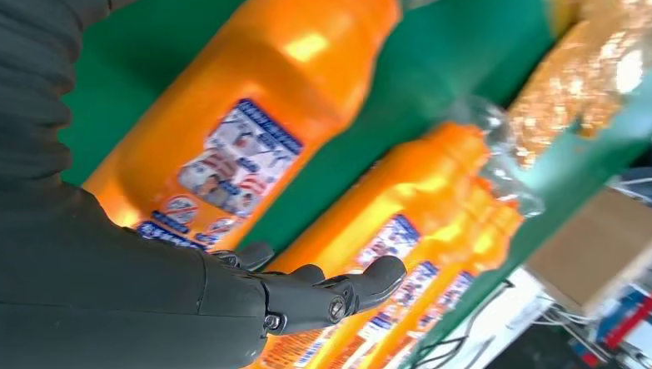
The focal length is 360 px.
Measured in 3D, the distance from point [430, 247] to point [338, 357] is 0.152 metres.
Measured in 3D, the distance from point [321, 223] to point [316, 212] is 0.010 metres.
Measured in 3D, the distance from point [415, 327] to point [337, 251] is 0.196 metres.
